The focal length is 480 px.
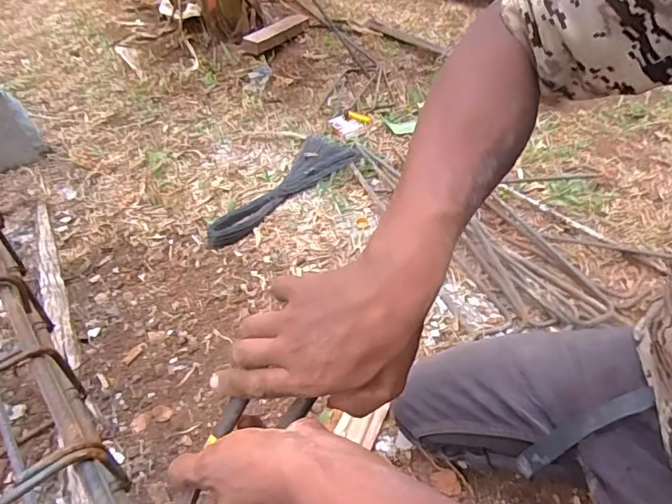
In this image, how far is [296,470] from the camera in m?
0.28

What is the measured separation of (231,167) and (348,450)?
1.03 meters

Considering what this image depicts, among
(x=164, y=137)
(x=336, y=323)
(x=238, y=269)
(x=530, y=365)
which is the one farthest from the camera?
(x=164, y=137)

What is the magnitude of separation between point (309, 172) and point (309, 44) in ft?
2.27

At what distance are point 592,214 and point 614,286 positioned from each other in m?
0.20

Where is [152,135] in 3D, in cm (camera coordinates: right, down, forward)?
(-51.8, -33.1, 137.4)

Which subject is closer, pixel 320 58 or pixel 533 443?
pixel 533 443

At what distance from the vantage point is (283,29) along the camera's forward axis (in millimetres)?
1611

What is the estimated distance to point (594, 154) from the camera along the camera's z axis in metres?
1.21

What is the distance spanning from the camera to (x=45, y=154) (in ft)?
4.32

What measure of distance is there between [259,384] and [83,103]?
1542 mm

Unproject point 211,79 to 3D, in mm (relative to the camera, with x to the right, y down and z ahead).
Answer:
(-386, -535, 1504)

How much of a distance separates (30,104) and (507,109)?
1.70 m

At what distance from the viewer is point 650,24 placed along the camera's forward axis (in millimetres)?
269

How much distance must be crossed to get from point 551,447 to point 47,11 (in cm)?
261.7

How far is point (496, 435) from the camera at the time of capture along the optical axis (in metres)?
0.55

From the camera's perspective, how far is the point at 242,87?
1.48 m

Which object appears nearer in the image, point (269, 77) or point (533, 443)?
point (533, 443)

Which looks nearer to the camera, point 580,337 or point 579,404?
point 579,404

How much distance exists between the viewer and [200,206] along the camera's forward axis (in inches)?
43.84

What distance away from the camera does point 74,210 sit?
3.783 feet

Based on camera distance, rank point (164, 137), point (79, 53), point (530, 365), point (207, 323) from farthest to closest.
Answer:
point (79, 53), point (164, 137), point (207, 323), point (530, 365)

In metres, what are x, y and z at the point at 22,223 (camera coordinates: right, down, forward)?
(-0.722, -0.066, 1.122)
